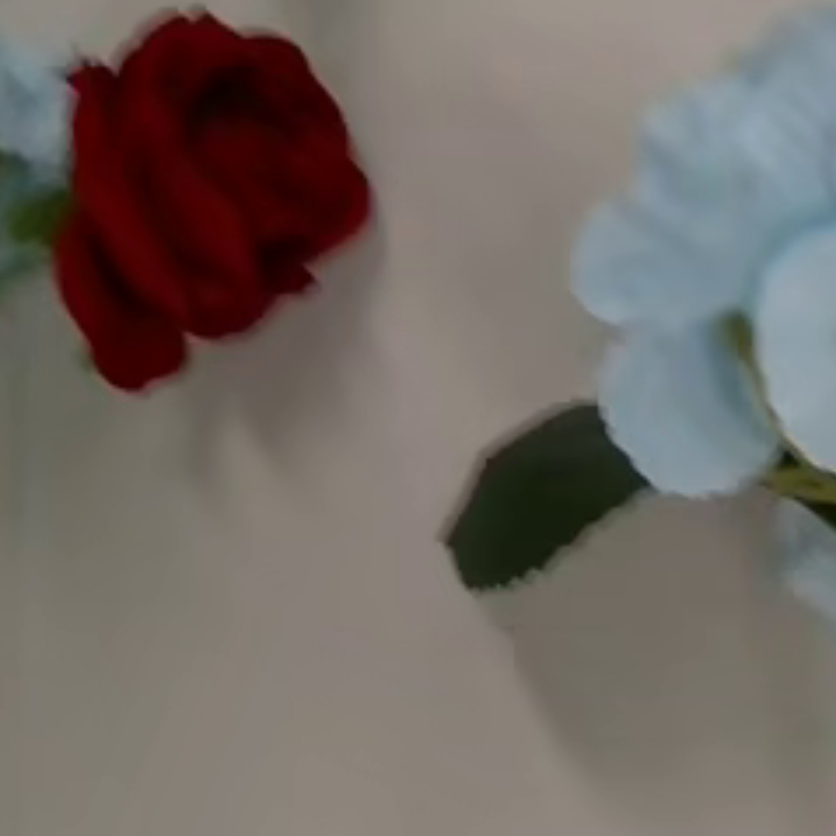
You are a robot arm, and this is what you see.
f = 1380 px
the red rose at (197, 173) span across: 3 in
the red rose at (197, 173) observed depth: 12 in
